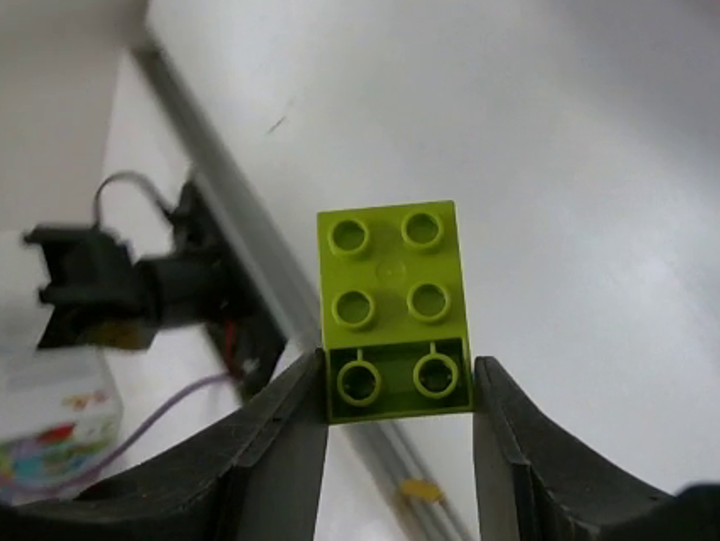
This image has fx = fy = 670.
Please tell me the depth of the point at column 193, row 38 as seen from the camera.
59.9 centimeters.
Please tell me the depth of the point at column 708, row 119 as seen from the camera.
23.2 centimeters.
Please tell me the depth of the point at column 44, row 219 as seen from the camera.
82.0 centimeters.
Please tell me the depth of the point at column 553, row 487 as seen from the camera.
7.4 centimeters.
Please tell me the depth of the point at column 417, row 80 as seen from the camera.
36.2 centimeters.
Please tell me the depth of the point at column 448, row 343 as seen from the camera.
14.2 centimeters.
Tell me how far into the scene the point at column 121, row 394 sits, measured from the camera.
89.3 centimeters.
